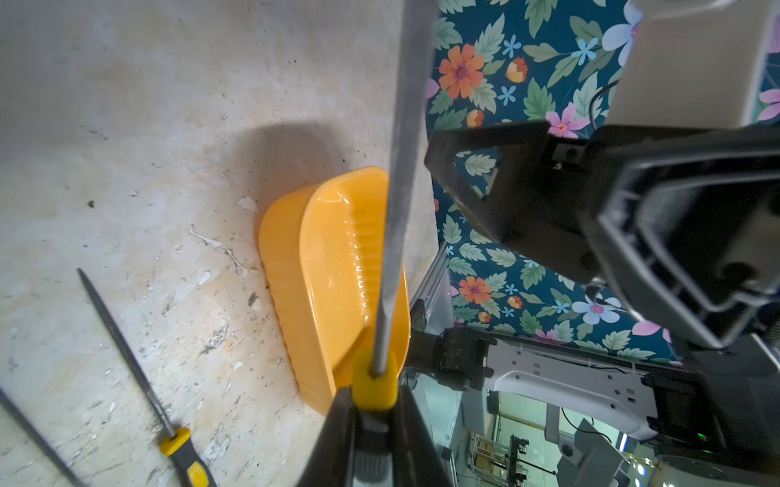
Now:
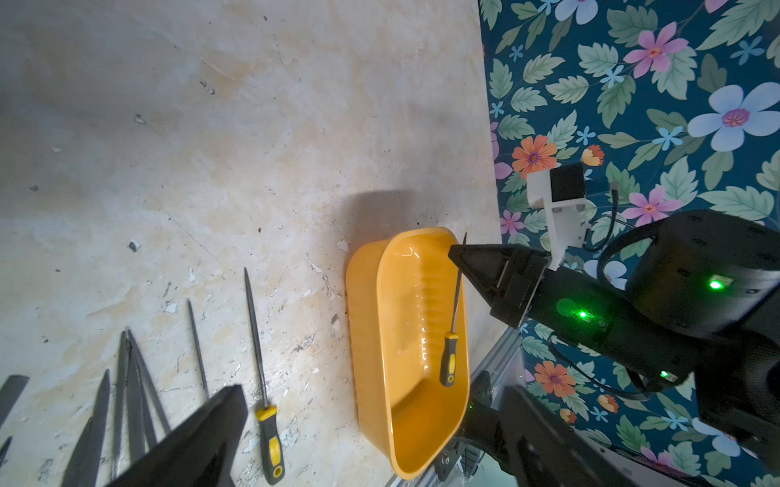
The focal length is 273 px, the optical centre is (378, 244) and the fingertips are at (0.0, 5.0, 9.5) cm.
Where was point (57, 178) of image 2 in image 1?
out of view
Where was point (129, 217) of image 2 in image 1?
out of view
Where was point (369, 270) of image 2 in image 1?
[289, 228]
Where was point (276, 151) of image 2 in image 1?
[87, 58]
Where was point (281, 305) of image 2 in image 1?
[165, 305]
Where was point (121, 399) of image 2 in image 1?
out of view
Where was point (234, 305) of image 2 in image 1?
[75, 329]
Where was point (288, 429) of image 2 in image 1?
[214, 440]
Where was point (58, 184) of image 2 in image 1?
out of view
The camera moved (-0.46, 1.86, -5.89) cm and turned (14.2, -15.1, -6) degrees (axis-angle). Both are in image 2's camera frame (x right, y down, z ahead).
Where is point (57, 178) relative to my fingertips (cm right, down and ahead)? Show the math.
In image 1: out of view, so can't triangulate
Depth: about 16.1 cm
Right of the camera: about -19.1 cm
Down from the camera: about -3.7 cm
Offset = (right, down, depth) - fingertips = (-19.1, -3.7, 16.1) - (0.0, 5.0, 9.5) = (-19.1, -8.7, 6.6) cm
Would closing now pinch that exact spot? no
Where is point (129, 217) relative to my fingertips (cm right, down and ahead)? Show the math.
In image 1: out of view, so can't triangulate
Depth: about 18.3 cm
Right of the camera: about -16.8 cm
Down from the camera: about -1.7 cm
Offset = (right, down, depth) - fingertips = (-16.8, -1.7, 18.3) - (0.0, 5.0, 9.5) = (-16.8, -6.7, 8.8) cm
Would closing now pinch that exact spot? no
